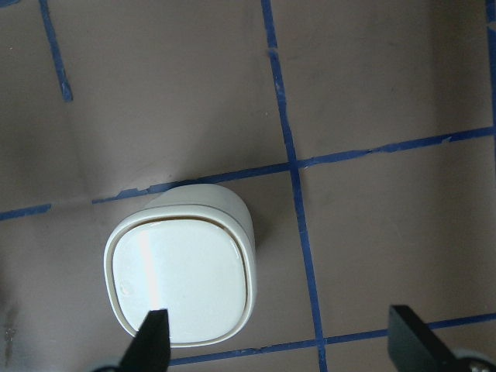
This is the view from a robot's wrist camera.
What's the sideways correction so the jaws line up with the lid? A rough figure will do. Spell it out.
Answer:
Left by seven centimetres.
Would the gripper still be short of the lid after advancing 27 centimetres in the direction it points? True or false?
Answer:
False.
